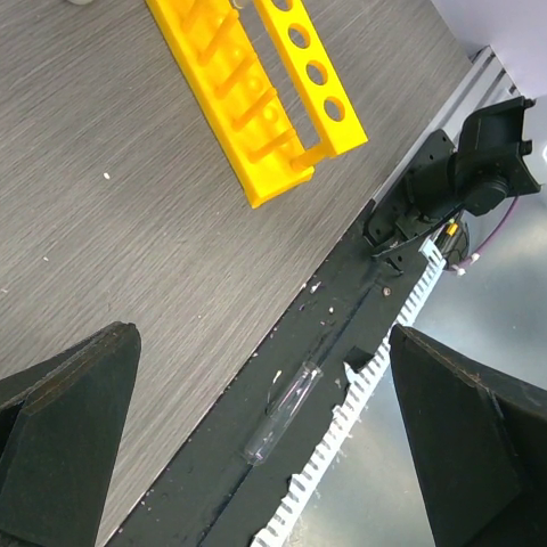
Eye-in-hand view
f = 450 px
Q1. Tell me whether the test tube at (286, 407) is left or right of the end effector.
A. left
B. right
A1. B

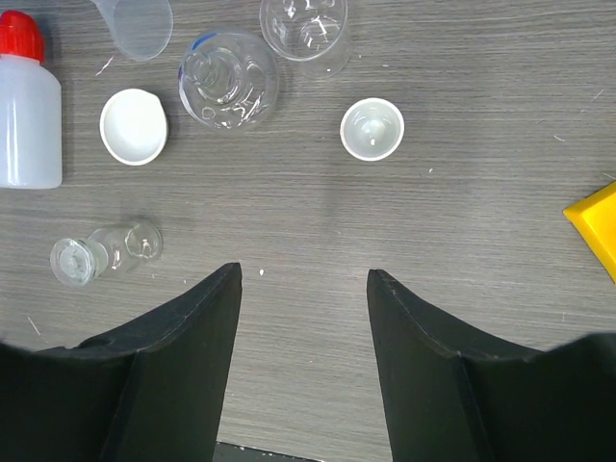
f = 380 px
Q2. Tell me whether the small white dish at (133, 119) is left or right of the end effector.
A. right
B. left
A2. B

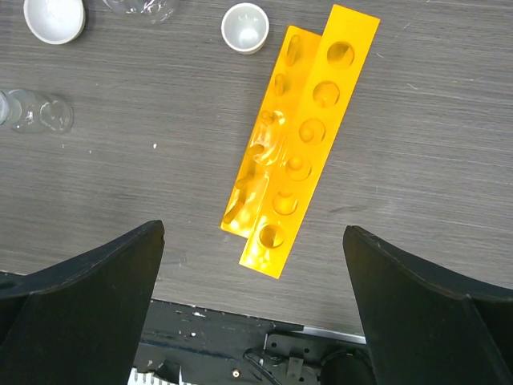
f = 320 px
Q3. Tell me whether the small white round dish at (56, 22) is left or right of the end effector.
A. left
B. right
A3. A

